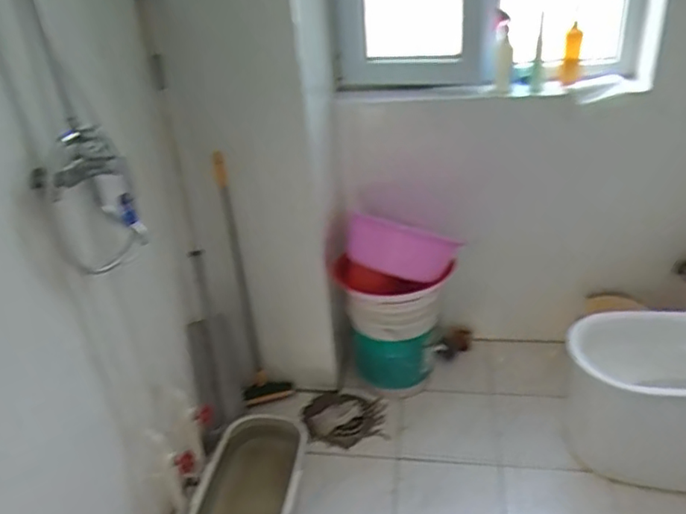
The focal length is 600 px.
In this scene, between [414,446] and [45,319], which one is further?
[414,446]

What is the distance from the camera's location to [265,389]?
2000mm

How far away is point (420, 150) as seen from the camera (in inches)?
81.10

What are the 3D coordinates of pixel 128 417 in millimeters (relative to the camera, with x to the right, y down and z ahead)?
(-502, 376, 1393)

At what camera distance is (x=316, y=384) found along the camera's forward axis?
6.714ft

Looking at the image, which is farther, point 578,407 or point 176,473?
point 578,407

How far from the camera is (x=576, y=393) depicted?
1.847 metres

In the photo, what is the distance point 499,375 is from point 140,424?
4.163 ft

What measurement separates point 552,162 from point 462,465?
1010 millimetres

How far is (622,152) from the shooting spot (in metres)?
1.908

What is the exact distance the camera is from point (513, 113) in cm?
191.4

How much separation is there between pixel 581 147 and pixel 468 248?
1.699 feet

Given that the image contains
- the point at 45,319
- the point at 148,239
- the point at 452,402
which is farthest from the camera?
the point at 452,402

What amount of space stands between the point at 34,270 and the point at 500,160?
4.864 feet

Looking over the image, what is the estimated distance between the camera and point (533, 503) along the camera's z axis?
1.656m

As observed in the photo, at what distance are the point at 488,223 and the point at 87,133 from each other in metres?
1.430

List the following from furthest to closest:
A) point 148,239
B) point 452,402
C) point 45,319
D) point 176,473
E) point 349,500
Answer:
point 452,402 > point 349,500 > point 176,473 > point 148,239 > point 45,319

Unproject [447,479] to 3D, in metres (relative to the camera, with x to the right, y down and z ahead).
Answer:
(0.306, 0.655, 1.752)

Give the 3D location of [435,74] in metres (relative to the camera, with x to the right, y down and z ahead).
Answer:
(0.299, -0.586, 1.914)

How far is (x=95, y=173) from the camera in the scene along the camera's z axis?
114.7cm

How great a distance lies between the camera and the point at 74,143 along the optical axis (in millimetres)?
1125

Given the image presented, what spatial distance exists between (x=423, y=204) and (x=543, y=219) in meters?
0.424
